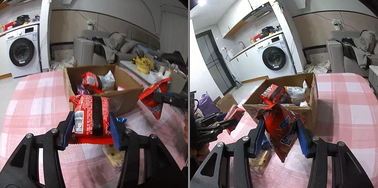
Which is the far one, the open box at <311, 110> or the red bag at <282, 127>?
The open box.
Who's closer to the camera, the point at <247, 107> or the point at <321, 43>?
The point at <247, 107>.
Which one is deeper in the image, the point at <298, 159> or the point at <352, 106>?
The point at <352, 106>.
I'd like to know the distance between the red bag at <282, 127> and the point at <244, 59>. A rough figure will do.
Approximately 257 centimetres.
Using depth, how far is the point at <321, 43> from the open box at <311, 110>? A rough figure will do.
Approximately 214 centimetres.
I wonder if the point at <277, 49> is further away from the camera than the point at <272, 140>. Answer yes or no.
Yes.
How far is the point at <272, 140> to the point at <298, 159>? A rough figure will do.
Approximately 15 centimetres.
